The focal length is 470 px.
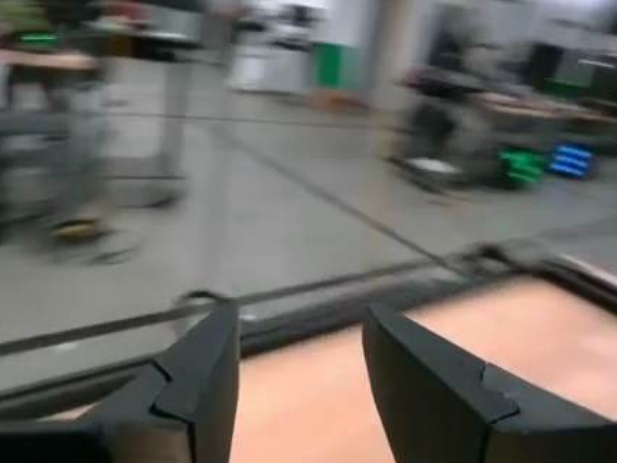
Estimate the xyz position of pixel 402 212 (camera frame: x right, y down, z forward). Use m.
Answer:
(0.707, -0.141, 3.657)

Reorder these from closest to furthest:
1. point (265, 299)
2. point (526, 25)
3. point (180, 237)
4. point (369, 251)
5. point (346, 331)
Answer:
1. point (346, 331)
2. point (265, 299)
3. point (180, 237)
4. point (369, 251)
5. point (526, 25)

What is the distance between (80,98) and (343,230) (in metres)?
1.759

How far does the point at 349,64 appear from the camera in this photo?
5788 millimetres

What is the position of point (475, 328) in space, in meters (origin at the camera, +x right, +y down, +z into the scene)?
(0.202, 0.119, 0.594)

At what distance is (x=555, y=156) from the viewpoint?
17.494ft

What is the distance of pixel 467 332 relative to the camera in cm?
58.0

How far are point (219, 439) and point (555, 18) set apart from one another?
19.730 ft

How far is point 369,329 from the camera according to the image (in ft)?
0.335

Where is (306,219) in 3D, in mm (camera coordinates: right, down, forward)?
(-23, -76, 3131)

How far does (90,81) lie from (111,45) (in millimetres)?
229

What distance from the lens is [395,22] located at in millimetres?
5510

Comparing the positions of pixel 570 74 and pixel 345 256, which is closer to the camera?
pixel 345 256

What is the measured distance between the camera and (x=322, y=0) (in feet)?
18.407

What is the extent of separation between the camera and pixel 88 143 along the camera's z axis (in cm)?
262.9

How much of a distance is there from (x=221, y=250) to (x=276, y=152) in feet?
7.249

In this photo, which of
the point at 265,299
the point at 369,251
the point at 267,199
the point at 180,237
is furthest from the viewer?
the point at 267,199

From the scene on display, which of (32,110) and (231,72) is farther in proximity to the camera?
(231,72)

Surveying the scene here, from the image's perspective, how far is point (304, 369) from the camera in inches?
17.63

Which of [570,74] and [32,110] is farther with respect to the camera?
[570,74]

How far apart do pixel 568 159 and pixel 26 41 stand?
5293 mm

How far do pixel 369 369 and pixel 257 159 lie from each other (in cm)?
419.2

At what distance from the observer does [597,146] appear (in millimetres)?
5331
